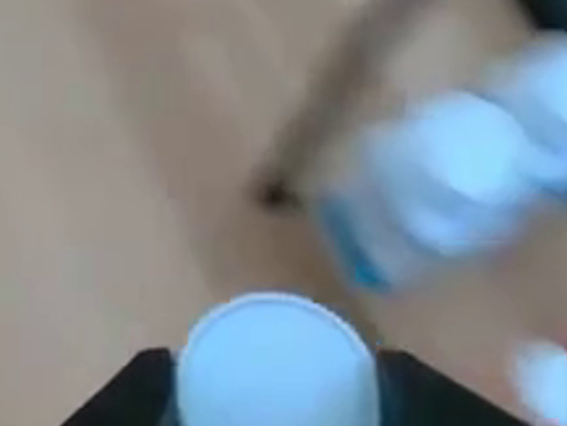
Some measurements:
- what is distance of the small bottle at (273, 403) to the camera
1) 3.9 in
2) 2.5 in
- 1) 3.9 in
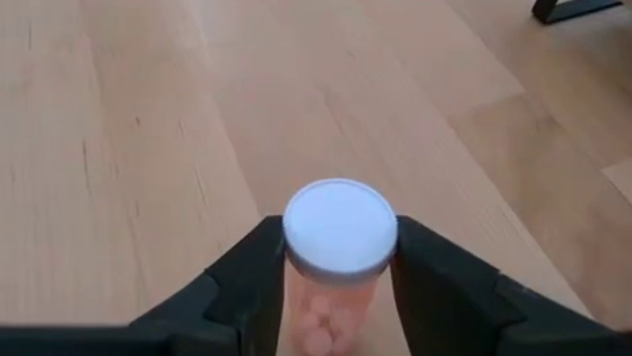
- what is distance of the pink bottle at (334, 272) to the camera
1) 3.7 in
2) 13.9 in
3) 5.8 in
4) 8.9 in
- 1) 3.7 in
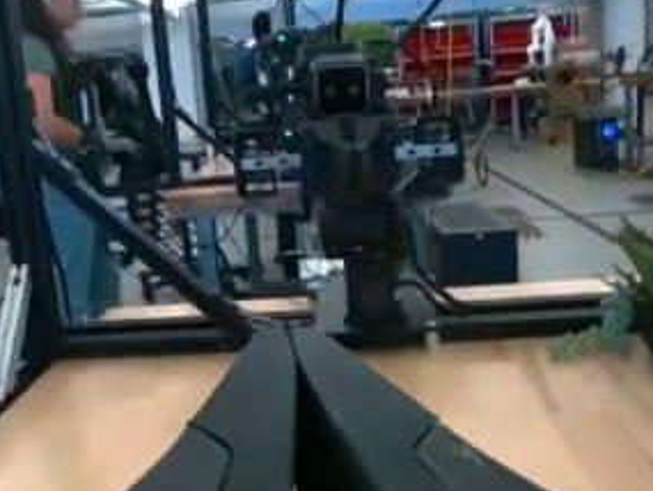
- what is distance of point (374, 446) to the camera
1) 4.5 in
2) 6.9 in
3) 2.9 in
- 3) 2.9 in
